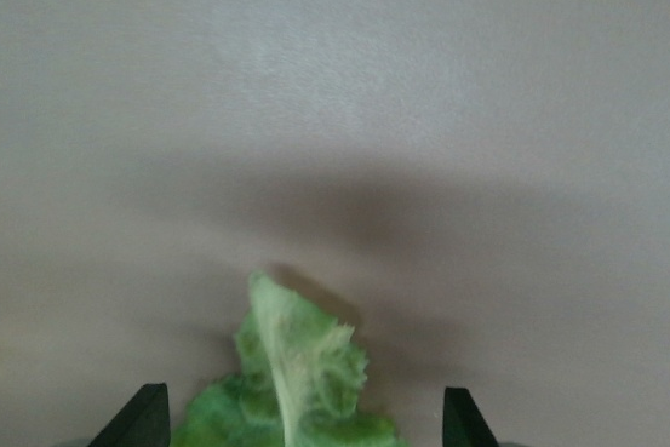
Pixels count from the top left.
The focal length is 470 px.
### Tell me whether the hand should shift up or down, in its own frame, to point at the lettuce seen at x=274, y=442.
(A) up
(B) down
(B) down

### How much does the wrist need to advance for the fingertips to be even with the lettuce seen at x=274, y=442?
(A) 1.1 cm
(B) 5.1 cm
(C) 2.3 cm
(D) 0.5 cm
(B) 5.1 cm

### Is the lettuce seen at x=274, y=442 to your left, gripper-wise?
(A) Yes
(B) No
(A) Yes

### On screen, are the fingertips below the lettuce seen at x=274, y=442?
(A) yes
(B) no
(B) no

